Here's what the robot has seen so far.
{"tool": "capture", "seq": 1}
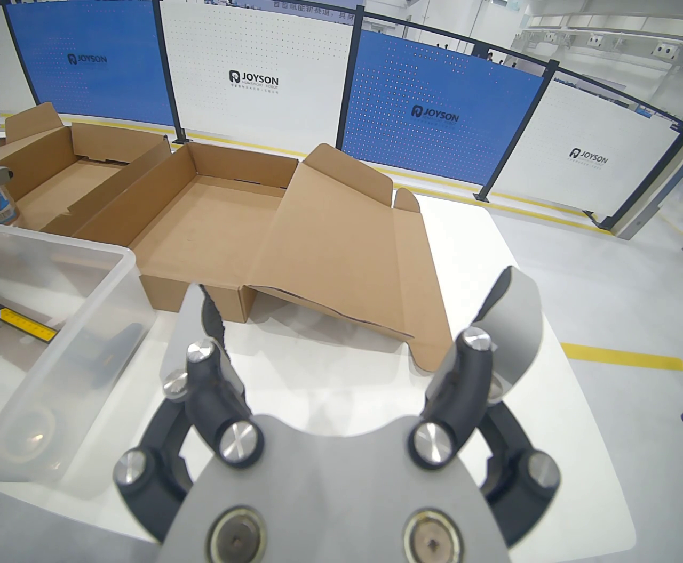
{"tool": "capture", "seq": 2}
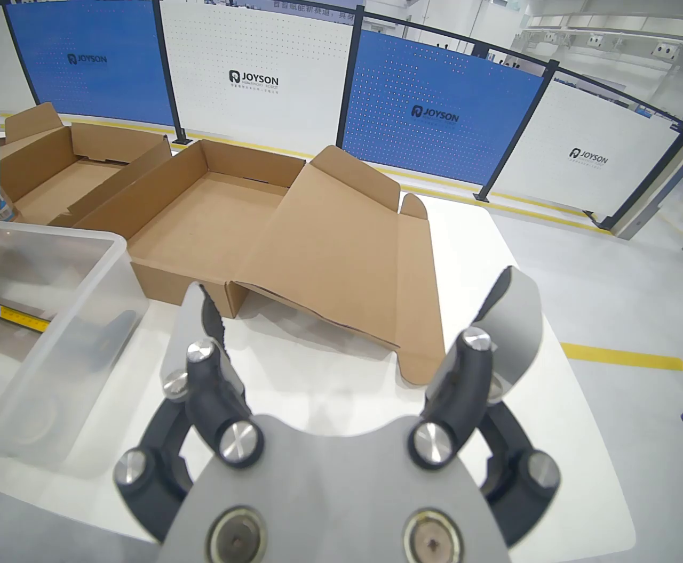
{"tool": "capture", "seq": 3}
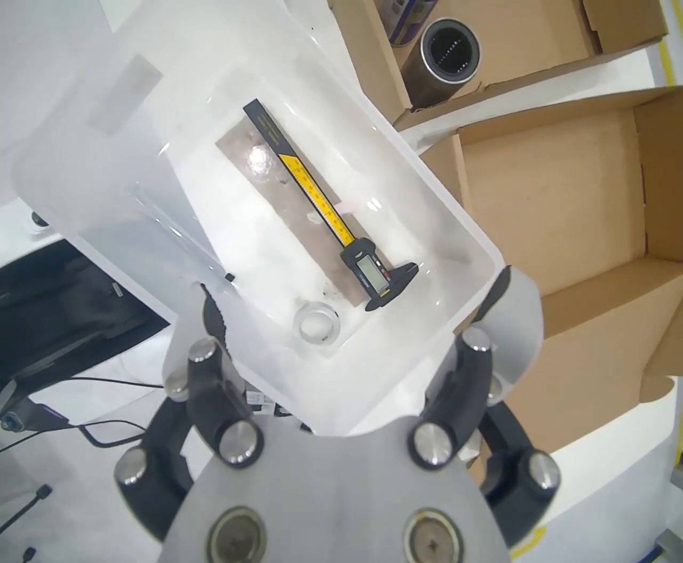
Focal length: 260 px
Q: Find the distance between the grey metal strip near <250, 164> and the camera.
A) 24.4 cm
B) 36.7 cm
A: A)
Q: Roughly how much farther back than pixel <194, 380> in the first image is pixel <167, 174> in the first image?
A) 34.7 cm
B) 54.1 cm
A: A)
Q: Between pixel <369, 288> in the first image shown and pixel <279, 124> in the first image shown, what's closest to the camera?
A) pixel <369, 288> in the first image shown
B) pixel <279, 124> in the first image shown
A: A)
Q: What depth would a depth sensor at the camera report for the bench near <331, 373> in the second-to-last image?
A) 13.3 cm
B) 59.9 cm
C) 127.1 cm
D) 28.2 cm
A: D)
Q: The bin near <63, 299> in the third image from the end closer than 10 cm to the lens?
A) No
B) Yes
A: A)
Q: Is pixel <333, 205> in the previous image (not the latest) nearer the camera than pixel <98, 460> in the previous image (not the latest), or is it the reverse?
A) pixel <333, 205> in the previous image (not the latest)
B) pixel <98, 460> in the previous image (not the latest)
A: B)
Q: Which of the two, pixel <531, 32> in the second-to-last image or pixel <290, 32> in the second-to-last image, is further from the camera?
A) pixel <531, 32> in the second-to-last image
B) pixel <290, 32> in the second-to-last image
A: A)
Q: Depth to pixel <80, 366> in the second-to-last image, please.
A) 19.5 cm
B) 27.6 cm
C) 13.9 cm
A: A)
